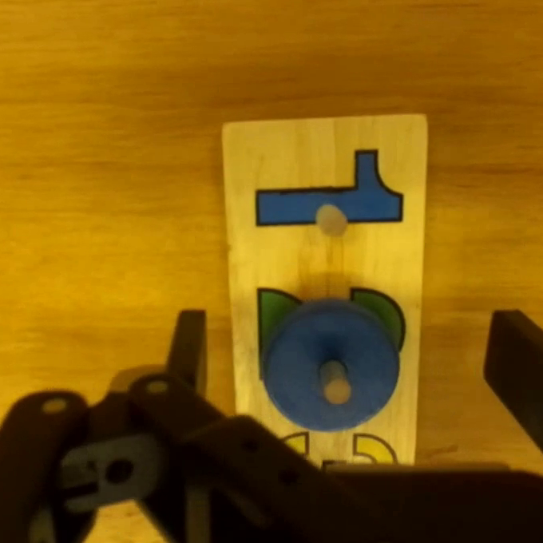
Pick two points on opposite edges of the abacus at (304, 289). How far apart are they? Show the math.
Physical span: about 5.6 cm
Edge pixels: (229, 290), (421, 288)
Apparent span = sqrt((421 - 229)^2 + (290 - 288)^2) = 192 px
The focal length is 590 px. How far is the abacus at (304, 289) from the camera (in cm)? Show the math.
Depth = focal length * physical span / apparent span = 590 * 5.6 / 192 = 17.2 cm
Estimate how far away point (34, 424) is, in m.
0.102
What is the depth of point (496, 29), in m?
0.154
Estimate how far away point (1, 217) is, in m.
0.170
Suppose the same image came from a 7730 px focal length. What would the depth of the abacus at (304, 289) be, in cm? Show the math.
Depth = focal length * physical span / apparent span = 7730 * 5.6 / 192 = 225.5 cm
